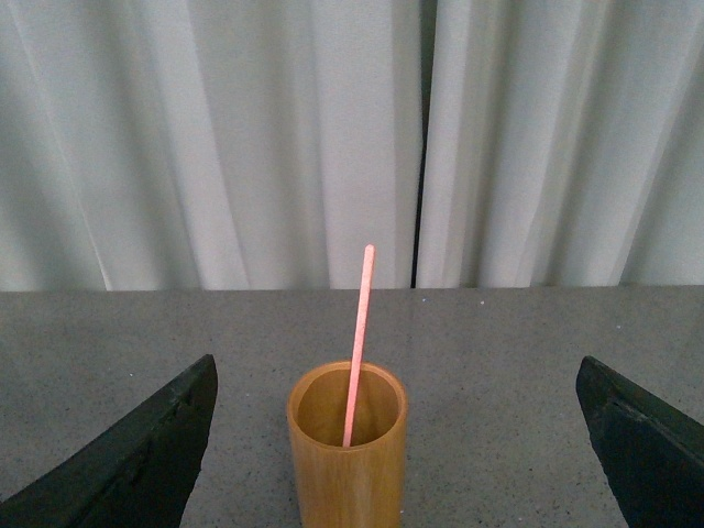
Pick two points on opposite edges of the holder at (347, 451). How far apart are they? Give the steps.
Actual size ≈ 7.3 cm
Edges: (292, 444), (404, 444)
Size in pixels = 404 - 292 = 112 px
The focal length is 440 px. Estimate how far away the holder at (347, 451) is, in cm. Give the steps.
Depth = focal length * actual size / size in pixels = 440 * 7.3 / 112 = 28.7 cm
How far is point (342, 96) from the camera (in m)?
0.522
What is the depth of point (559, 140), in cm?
55.8
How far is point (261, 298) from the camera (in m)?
0.655
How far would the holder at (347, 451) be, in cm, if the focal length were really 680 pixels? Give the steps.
Depth = focal length * actual size / size in pixels = 680 * 7.3 / 112 = 44.3 cm
